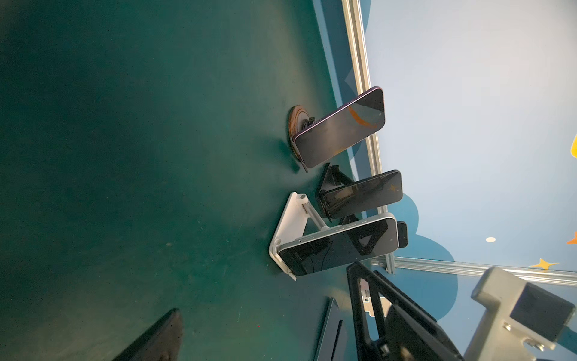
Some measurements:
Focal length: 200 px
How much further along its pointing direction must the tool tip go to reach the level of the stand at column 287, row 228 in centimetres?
17.3
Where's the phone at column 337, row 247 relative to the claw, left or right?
right
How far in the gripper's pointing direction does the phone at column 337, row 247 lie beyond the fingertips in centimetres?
13.3
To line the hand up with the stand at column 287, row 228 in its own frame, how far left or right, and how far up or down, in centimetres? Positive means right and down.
(0.4, 8.5)
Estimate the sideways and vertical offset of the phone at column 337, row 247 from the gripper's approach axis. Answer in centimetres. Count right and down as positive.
(6.6, 8.3)
